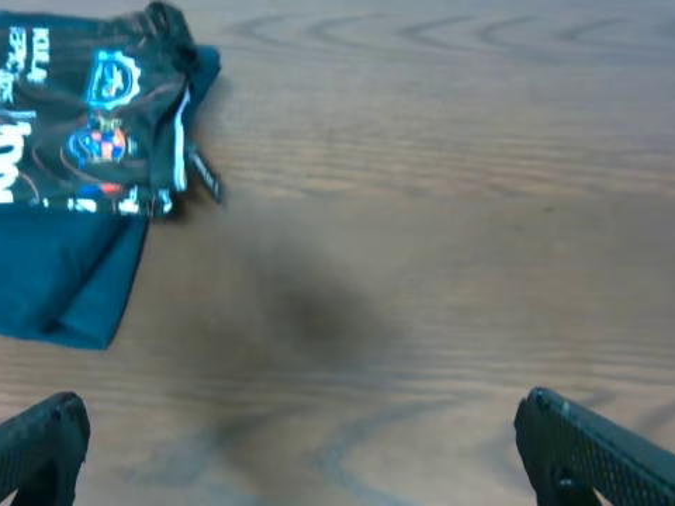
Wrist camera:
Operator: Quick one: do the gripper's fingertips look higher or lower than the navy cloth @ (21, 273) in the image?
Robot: lower
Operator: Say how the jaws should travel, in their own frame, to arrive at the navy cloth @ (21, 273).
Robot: left: 0.175 m, down: 0.062 m and forward: 0.175 m
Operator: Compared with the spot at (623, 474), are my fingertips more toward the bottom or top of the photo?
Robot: top
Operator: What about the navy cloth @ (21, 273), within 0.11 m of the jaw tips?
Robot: no
